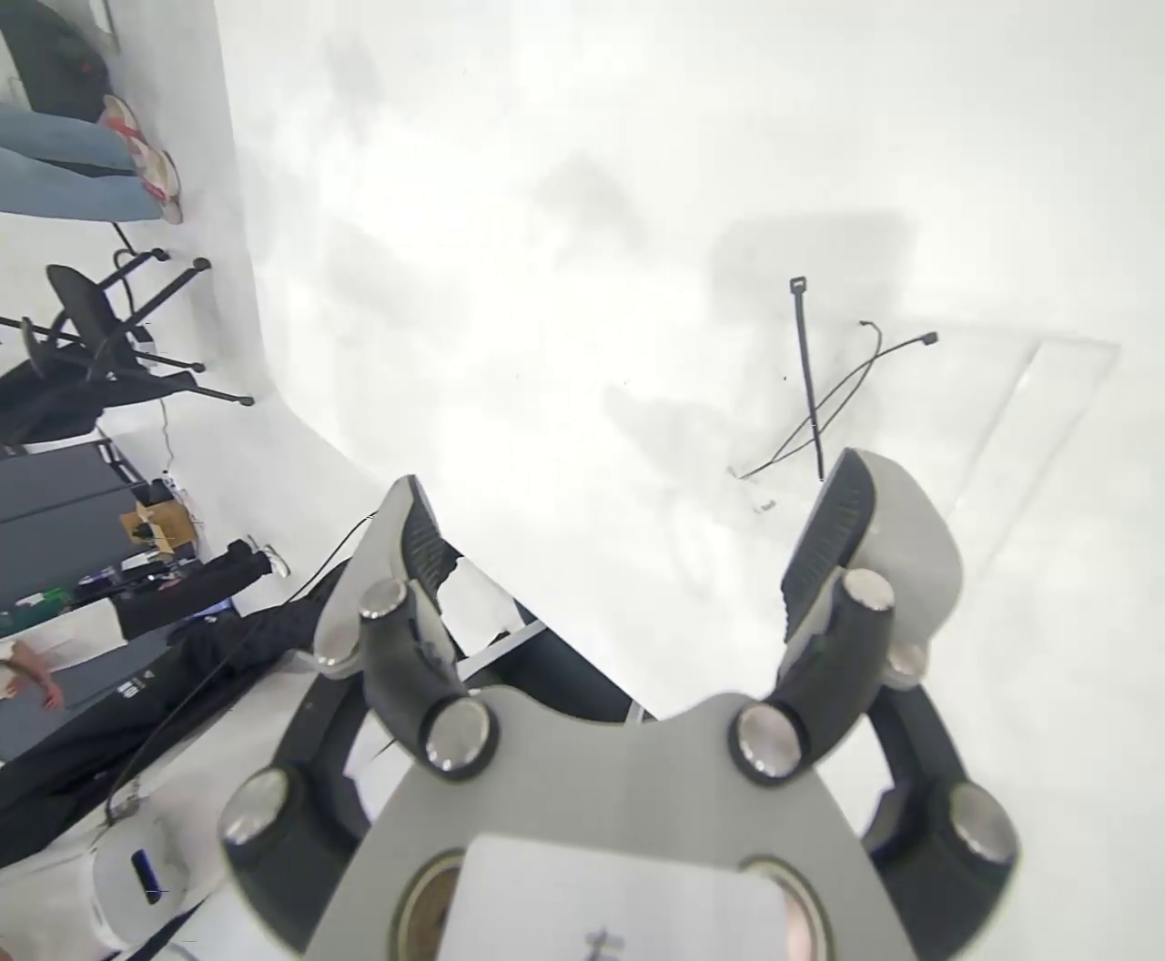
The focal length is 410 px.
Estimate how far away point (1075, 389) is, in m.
0.136
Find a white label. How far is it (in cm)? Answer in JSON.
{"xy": [528, 899], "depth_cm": 4.5}
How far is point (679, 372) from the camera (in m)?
0.202
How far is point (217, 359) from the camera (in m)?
2.103
